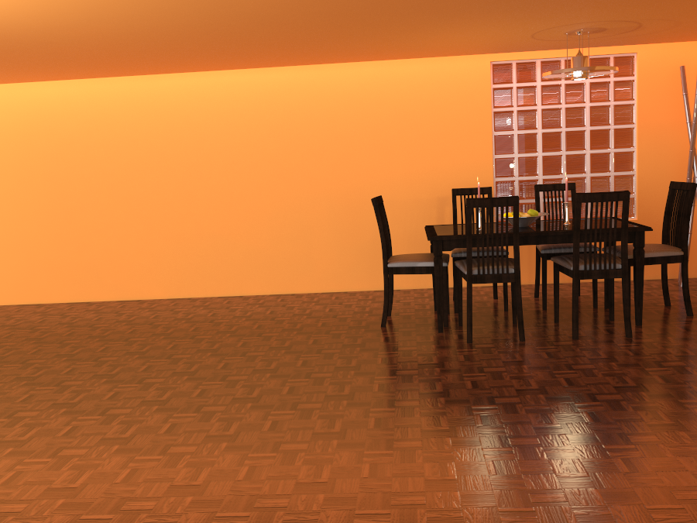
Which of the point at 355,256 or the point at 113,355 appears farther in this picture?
the point at 355,256

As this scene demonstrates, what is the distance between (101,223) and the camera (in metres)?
5.57

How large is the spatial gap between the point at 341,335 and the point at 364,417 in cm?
133

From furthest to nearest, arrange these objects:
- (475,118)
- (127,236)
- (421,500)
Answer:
1. (127,236)
2. (475,118)
3. (421,500)

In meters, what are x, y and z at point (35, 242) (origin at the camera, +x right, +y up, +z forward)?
(-2.54, 0.15, 5.64)

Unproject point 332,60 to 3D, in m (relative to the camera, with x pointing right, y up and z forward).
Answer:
(-0.11, 1.37, 4.69)

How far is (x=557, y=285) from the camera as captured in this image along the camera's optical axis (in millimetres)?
4086

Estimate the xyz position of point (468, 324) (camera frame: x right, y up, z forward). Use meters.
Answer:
(0.66, -0.35, 3.79)

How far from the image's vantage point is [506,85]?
5167 millimetres

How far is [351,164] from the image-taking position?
17.5 ft

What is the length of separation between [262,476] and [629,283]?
2.67 m

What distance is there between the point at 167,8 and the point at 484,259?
6.63 ft

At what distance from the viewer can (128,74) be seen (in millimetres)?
4876

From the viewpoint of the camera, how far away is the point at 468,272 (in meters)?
3.76

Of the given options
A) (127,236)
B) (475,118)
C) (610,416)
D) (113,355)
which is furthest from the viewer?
(127,236)

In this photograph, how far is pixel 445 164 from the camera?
5270mm

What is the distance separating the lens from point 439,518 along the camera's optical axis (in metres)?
1.98

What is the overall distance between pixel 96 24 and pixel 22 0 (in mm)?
511

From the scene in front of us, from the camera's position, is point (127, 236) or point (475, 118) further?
point (127, 236)

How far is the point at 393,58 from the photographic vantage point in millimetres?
4717

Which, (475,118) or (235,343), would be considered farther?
(475,118)

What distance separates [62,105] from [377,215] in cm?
290

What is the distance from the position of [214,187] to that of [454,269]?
2.09 meters
